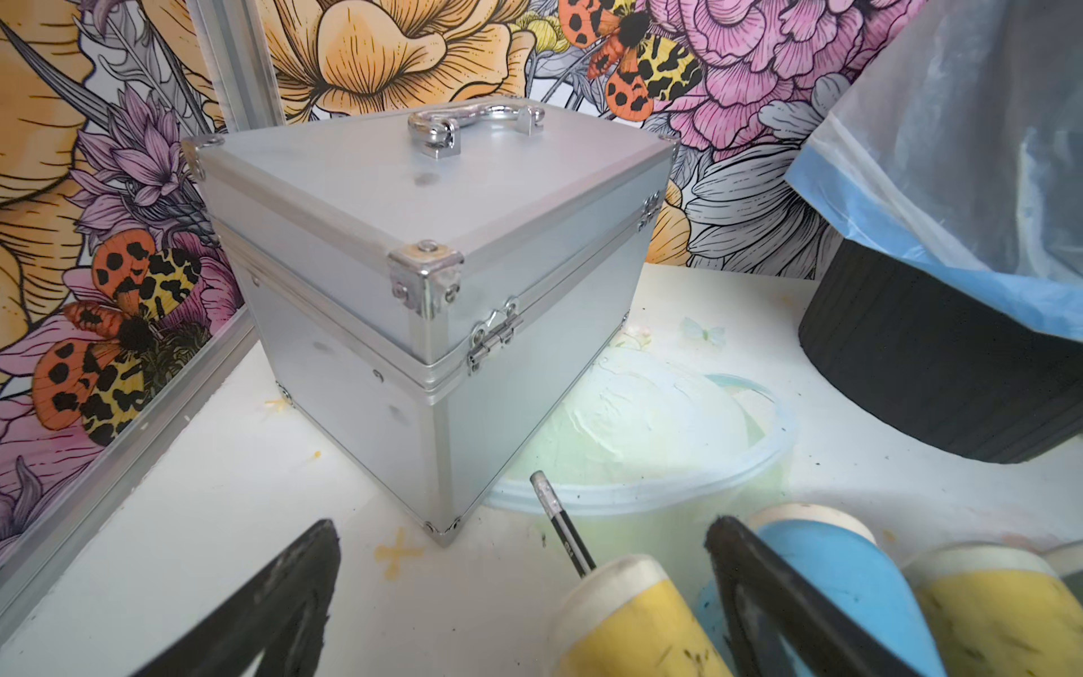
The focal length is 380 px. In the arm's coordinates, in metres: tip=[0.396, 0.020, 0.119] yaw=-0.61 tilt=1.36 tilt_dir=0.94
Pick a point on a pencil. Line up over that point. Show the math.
Pencil: pixel (563, 528)
Spot straight below the gripper: (501, 668)
Gap right in the image ≈ 0.019 m
Gap up in the image ≈ 0.028 m
Image right, in the arm's axes = (cos(yaw), sin(yaw)) = (cos(-0.61), sin(-0.61)) = (0.820, -0.573)
Image up, in the arm's axes = (-sin(yaw), cos(yaw)) = (0.573, 0.820)
Move = gap right × image right + gap up × image up = 0.019 × (0.820, -0.573) + 0.028 × (0.573, 0.820) = (0.032, 0.012) m
Target = tip + move = (0.396, 0.020) + (0.032, 0.012) = (0.428, 0.032) m
Distance to move = √(0.032² + 0.012²) = 0.034 m
Lined up before moving (within 0.02 m)? 0.034 ≥ 0.02, so no
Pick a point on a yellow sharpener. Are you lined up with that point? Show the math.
Yellow sharpener: pixel (633, 621)
Spot straight below the gripper: (501, 668)
Gap right in the image ≈ 0.034 m
Gap up in the image ≈ -0.007 m (measured parallel to the ground, though from here the point appears above the landing spot)
Image right, in the arm's axes = (cos(yaw), sin(yaw)) = (cos(-0.61), sin(-0.61)) = (0.820, -0.573)
Image up, in the arm's axes = (-sin(yaw), cos(yaw)) = (0.573, 0.820)
Move = gap right × image right + gap up × image up = 0.034 × (0.820, -0.573) + (-0.007) × (0.573, 0.820) = (0.024, -0.025) m
Target = tip + move = (0.396, 0.020) + (0.024, -0.025) = (0.420, -0.005) m
Distance to move = √(0.024² + (-0.025)²) = 0.035 m
Lined up (within 0.02 m)? 0.035 ≥ 0.02, so no
